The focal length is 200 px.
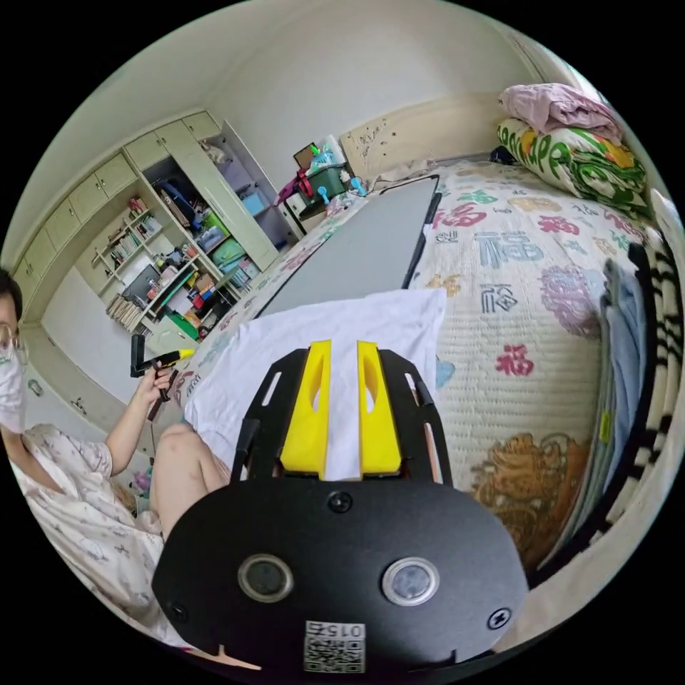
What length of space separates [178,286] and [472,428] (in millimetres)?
2371

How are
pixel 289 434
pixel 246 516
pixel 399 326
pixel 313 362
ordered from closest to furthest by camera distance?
pixel 246 516
pixel 289 434
pixel 313 362
pixel 399 326

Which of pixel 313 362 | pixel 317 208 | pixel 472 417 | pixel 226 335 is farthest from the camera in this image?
pixel 317 208

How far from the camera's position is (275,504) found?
0.043 meters

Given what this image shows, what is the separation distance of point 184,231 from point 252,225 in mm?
803

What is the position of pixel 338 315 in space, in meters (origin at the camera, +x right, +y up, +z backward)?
(-0.008, 0.056, -0.332)

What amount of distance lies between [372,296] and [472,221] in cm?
33.2

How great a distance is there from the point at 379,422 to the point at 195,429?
444 mm

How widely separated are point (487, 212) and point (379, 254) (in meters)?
0.317

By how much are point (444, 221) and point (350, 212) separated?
69.4 cm

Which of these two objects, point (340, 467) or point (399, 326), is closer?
point (340, 467)

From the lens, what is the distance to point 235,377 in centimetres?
38.4

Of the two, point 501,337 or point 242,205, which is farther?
point 242,205

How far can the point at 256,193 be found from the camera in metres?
1.962

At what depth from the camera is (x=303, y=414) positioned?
0.076 metres

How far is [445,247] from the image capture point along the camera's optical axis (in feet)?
1.109

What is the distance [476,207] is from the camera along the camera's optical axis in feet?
1.298

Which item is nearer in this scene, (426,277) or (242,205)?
(426,277)

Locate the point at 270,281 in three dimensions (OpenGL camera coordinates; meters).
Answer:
(-0.284, 0.266, -0.743)

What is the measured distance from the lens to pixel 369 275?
363 mm

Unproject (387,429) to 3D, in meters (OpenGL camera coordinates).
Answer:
(0.016, -0.029, -0.070)

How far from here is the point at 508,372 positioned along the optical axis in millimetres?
164

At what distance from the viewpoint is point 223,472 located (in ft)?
0.850
